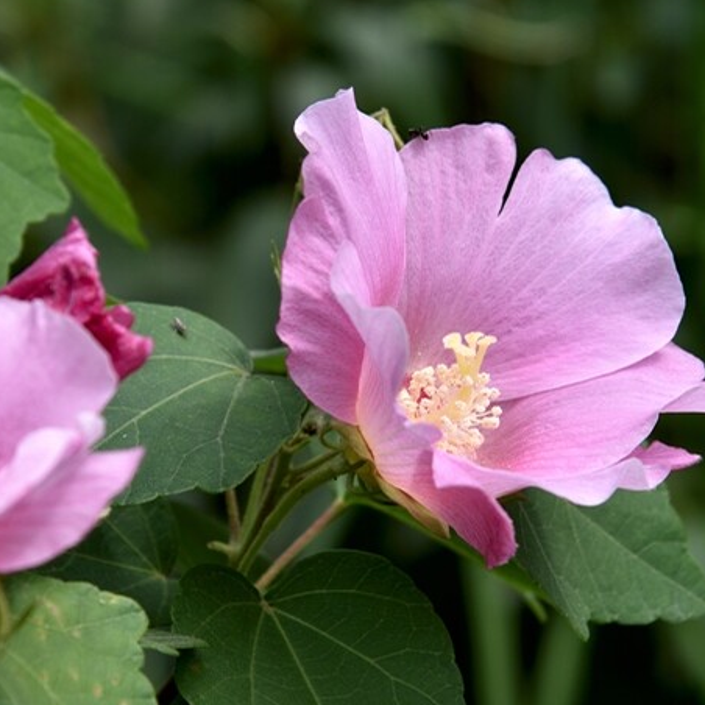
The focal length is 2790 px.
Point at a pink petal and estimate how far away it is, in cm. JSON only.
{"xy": [340, 248], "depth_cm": 55.4}
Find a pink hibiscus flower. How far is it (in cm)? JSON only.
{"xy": [482, 318], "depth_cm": 60.2}
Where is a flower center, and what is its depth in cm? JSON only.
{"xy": [456, 396], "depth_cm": 60.0}
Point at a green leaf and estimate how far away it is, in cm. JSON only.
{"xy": [326, 694], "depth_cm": 57.1}
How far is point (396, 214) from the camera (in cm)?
57.7
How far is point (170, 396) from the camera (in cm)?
57.4
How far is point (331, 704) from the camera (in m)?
0.570
